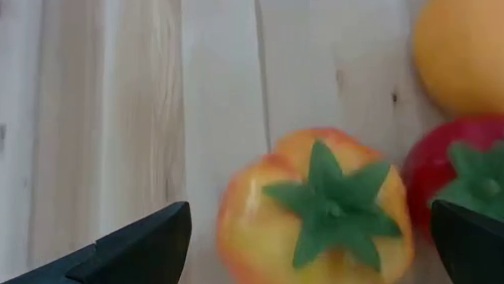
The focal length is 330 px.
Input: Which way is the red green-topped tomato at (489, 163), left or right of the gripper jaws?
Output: Right, no doubt.
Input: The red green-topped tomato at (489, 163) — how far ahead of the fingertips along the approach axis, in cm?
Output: Estimated 1.7 cm.
